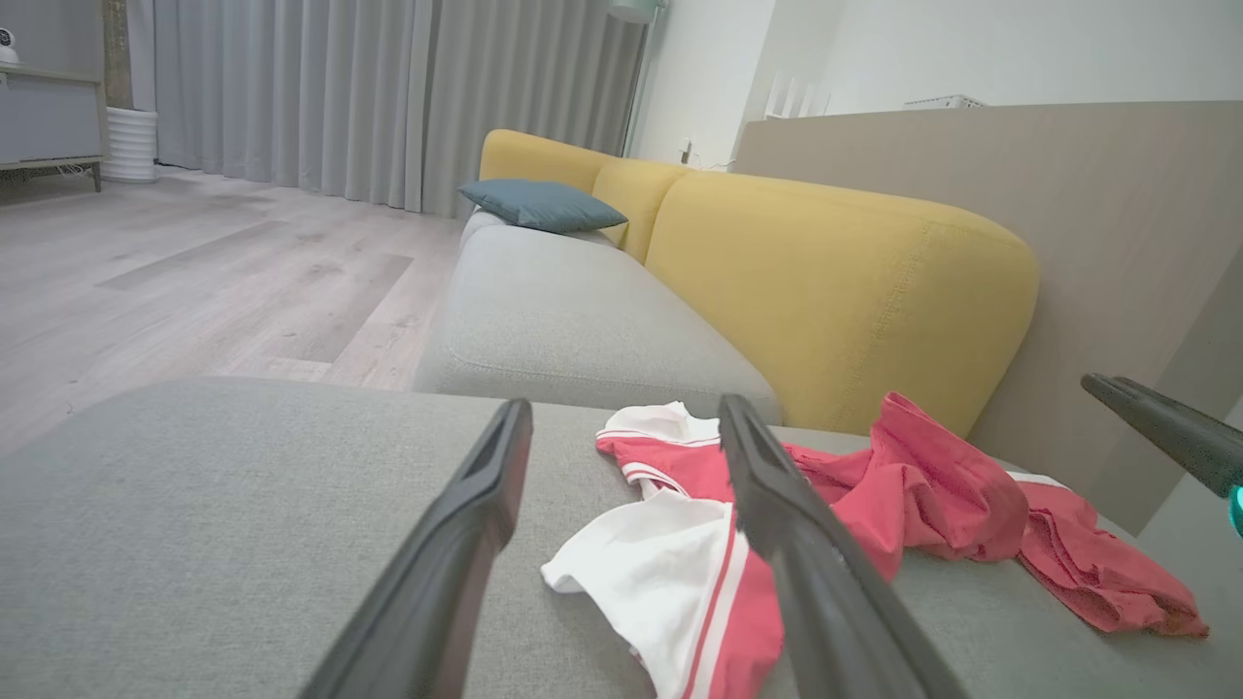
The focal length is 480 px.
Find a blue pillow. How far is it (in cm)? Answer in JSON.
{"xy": [550, 207], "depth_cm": 166.6}
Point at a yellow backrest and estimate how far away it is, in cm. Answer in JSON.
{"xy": [865, 289], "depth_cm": 69.6}
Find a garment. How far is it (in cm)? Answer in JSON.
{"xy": [675, 579], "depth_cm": 26.1}
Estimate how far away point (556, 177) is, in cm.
275.1
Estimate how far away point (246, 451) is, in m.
0.318
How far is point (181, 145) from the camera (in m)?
2.954
